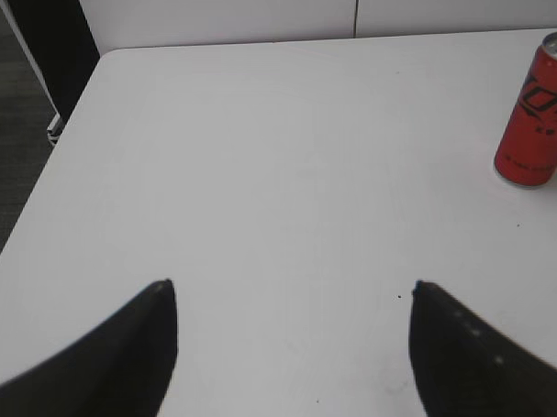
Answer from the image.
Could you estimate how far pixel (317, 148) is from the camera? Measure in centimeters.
47.1 centimeters from the camera.
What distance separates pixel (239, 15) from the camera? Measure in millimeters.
About 621 millimeters.
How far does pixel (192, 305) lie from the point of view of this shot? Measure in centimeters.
That's 36.0 centimeters.
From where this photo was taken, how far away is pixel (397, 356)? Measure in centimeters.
About 32.1 centimeters.
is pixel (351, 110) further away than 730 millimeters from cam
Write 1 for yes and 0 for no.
0
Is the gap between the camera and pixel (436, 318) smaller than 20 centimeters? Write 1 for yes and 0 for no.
1
